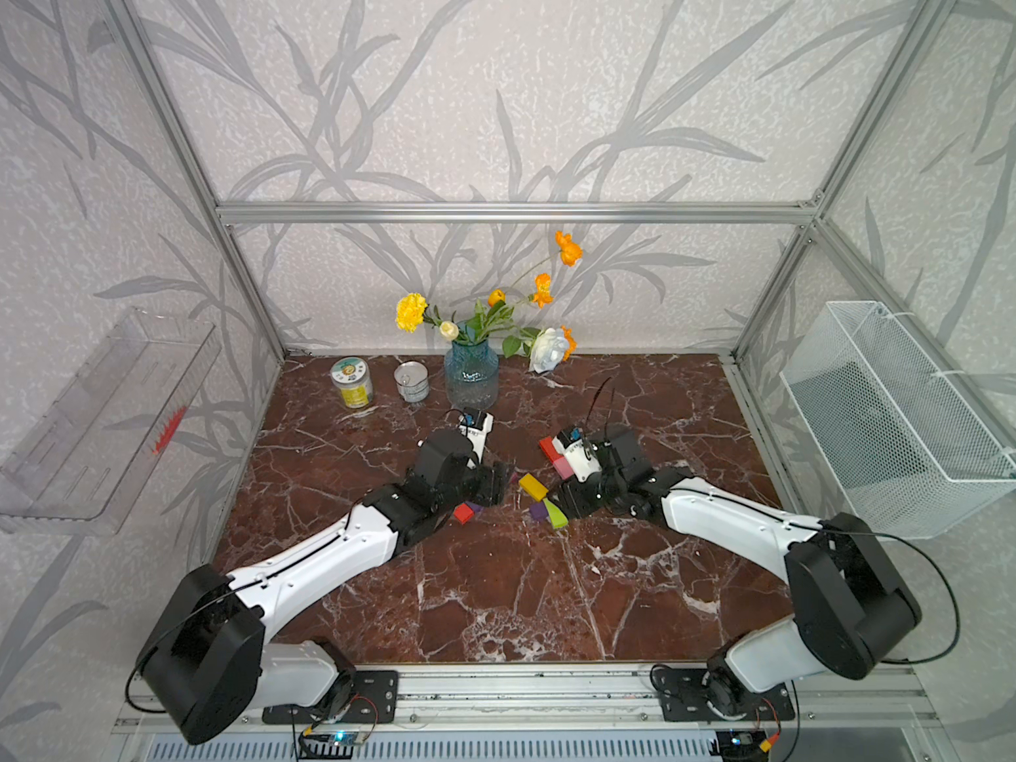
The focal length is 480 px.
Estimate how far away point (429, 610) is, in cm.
84.0
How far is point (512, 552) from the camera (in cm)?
90.4
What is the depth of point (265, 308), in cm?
113.7
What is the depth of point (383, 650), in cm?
80.1
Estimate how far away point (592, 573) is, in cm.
87.8
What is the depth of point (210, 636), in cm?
46.7
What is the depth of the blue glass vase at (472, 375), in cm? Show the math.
Edges: (446, 375), (499, 375)
Physical size ~ 11.7 cm
Apparent size = 499 - 446 = 53 px
Depth = focal length * physical size / apparent size = 480 * 11.7 / 53 = 106.0 cm
